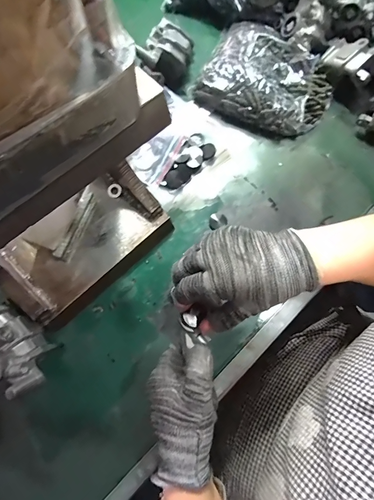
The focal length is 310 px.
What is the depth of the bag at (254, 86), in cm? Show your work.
Edges: (213, 50), (328, 108)
Actual span ≈ 19.2 cm
Apparent span = √((328 - 213)² + (108 - 50)²) = 129 px
Distance from the camera = focal length × actual span / apparent span = 310 × 19.2 / 129 = 46.1 cm
